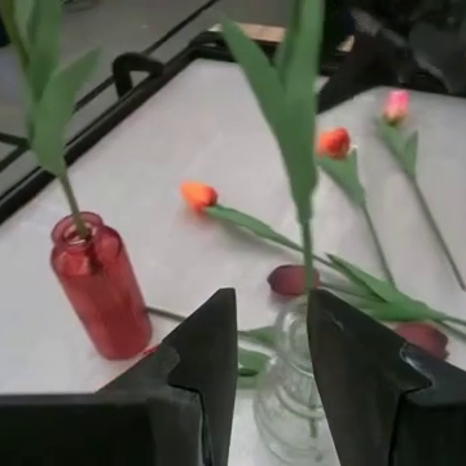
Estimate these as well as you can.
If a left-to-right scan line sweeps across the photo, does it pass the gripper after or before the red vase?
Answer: after
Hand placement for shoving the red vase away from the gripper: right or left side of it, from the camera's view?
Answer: right
